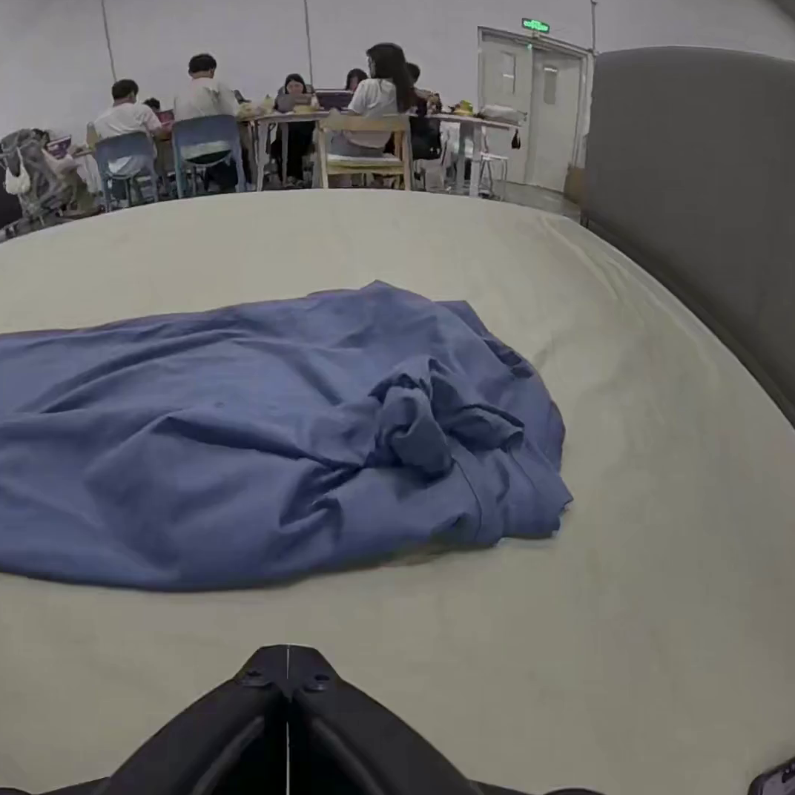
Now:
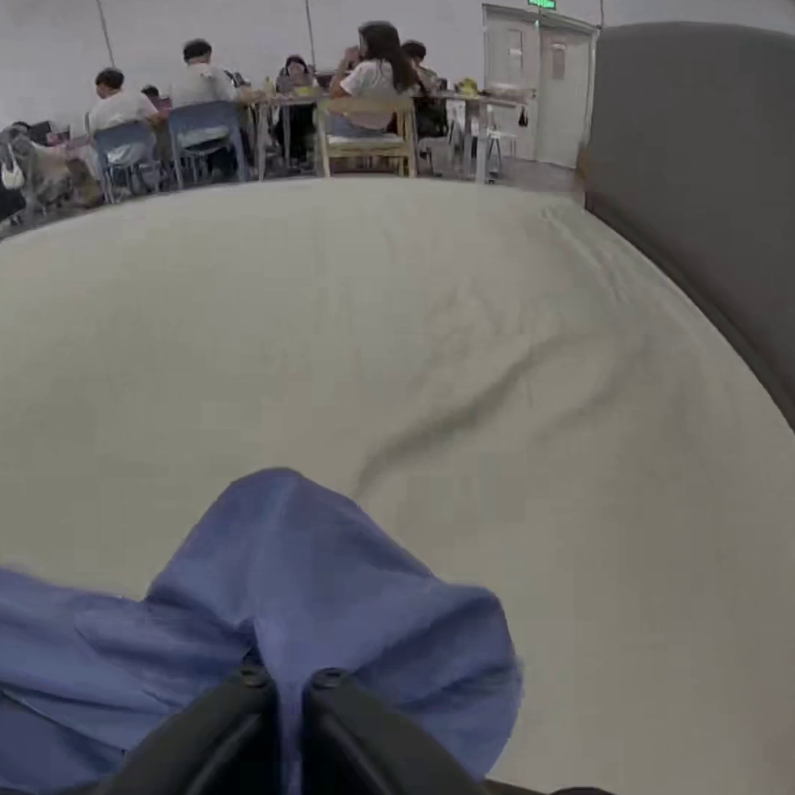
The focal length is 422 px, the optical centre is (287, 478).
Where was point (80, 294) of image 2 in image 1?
[102, 280]
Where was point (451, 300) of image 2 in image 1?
[471, 294]
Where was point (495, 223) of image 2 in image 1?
[500, 232]
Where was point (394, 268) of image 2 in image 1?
[415, 265]
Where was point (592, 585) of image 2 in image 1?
[631, 527]
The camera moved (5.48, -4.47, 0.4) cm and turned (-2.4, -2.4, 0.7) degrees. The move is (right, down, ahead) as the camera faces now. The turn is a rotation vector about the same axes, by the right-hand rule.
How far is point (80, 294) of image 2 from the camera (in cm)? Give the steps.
Match in image 1: (102, 280)
Lens distortion: too large to triangulate
Estimated depth: about 57.1 cm
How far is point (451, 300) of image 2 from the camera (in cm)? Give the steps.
Match in image 1: (471, 294)
Lens distortion: too large to triangulate
Estimated depth: about 42.8 cm
